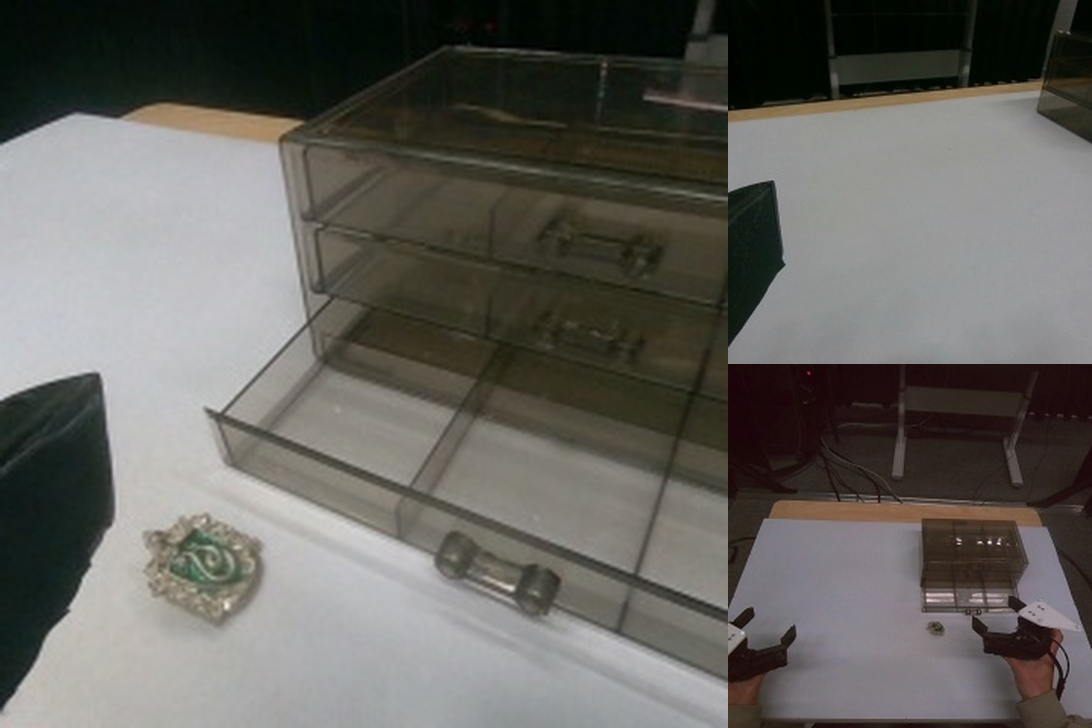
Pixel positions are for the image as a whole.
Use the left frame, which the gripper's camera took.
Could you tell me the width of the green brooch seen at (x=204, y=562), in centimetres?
roughly 3.8 centimeters
